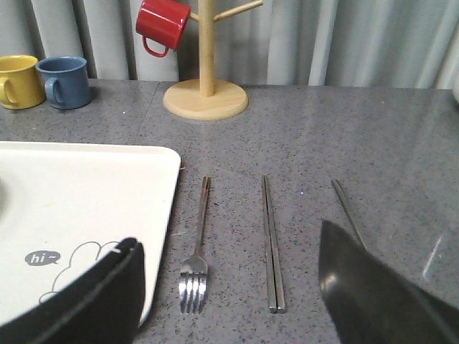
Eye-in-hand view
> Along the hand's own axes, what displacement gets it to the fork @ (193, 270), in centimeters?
It's 3 centimeters left, 13 centimeters down and 16 centimeters forward in the gripper's frame.
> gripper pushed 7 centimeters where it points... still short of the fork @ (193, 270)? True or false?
true
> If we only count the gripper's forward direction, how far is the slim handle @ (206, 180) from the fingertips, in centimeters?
Roughly 30 centimeters.
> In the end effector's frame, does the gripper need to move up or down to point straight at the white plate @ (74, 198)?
Move the gripper down.
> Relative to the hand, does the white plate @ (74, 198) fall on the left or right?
Left.
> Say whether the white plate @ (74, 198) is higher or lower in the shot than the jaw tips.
The white plate @ (74, 198) is higher in the shot.
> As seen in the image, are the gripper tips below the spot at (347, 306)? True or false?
False.
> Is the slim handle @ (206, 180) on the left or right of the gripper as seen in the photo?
Left, judging by the image.
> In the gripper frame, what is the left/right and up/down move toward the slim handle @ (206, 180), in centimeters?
Go 3 centimeters left and 10 centimeters down.
